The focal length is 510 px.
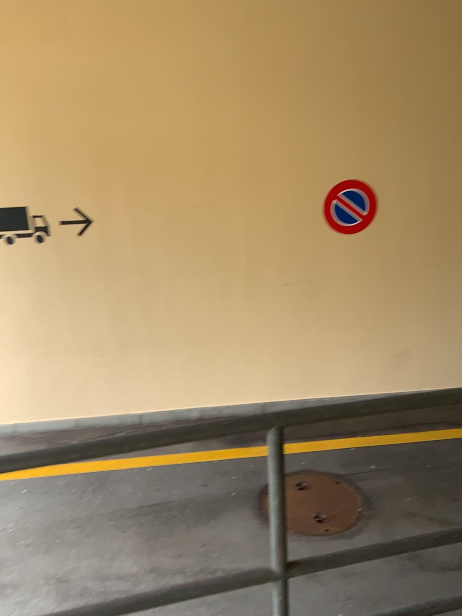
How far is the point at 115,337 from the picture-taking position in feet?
16.4

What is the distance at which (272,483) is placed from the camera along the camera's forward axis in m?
1.39

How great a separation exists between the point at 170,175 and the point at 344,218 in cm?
165

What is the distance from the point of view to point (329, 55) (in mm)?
4410

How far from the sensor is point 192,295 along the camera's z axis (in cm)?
492

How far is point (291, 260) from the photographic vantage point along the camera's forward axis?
486cm

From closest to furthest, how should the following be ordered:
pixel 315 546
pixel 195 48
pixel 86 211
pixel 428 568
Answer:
pixel 428 568 → pixel 315 546 → pixel 195 48 → pixel 86 211

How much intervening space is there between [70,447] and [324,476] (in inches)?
133

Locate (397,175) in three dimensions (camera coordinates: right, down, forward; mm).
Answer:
(1534, -1153, 4691)

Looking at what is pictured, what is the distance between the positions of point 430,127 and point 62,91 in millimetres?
3258

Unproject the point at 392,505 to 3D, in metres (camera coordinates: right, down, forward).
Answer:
(1.18, 1.48, 3.71)

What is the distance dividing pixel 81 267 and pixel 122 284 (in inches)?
16.0

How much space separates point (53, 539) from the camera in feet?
11.7

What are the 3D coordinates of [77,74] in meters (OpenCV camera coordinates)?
(-1.31, -1.94, 4.36)

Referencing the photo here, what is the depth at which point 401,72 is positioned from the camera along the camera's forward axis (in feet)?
14.6

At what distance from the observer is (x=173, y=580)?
312cm

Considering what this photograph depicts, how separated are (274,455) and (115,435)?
16.5 inches

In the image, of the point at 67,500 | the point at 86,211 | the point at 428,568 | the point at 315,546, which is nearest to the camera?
the point at 428,568

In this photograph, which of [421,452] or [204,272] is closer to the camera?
[421,452]

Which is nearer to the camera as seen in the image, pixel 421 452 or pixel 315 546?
pixel 315 546

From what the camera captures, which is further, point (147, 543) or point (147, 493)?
point (147, 493)

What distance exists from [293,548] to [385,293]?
2568 millimetres

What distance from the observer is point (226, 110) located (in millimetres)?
4492
